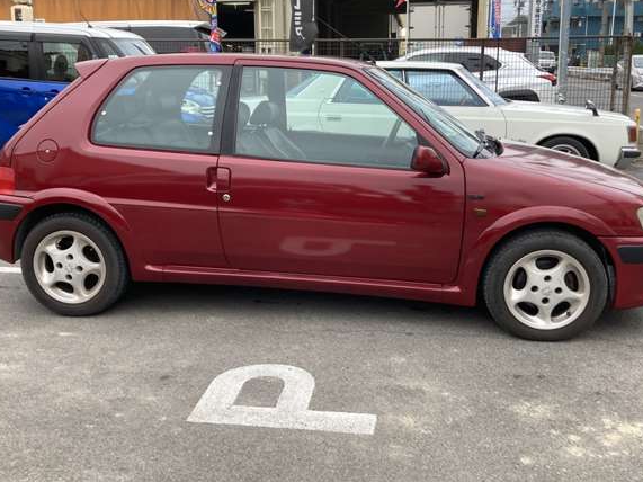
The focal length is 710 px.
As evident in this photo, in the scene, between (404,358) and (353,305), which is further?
(353,305)

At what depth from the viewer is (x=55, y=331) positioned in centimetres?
425

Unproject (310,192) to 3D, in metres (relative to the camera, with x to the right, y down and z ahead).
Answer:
(-0.06, -0.28, 4.02)

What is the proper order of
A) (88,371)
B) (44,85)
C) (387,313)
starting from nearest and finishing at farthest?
(88,371), (387,313), (44,85)

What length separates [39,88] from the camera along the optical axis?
958 centimetres

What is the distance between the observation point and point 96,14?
21.7 meters

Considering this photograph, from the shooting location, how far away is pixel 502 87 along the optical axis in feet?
38.5

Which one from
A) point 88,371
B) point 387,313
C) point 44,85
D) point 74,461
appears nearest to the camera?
point 74,461

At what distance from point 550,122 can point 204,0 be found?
12.4 metres

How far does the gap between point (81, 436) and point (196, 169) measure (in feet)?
5.47

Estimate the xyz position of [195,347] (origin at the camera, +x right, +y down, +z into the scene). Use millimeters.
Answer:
(-710, 599, 4006)

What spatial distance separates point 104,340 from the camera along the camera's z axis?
4112mm

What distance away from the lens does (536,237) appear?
12.7ft

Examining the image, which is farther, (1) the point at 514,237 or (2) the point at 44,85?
(2) the point at 44,85

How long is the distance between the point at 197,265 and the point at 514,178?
1.93 metres

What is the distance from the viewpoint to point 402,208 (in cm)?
394

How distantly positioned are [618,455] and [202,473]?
1696 mm

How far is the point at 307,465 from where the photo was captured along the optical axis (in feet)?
9.36

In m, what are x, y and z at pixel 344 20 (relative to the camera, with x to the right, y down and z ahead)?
(1.40, -13.62, 43.54)

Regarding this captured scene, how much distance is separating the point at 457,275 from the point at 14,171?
2761mm

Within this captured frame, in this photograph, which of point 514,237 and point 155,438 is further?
point 514,237

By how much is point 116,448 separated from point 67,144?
6.75 ft

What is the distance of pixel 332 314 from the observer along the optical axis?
4479 millimetres
